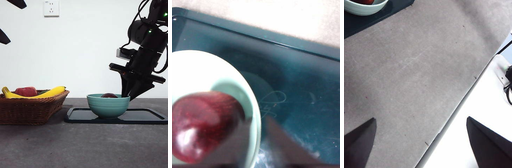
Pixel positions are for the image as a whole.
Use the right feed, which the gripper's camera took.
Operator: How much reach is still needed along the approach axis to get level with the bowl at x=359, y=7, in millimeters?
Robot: around 206 millimetres
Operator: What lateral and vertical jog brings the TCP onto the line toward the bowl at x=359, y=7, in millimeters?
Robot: left by 110 millimetres / up by 94 millimetres
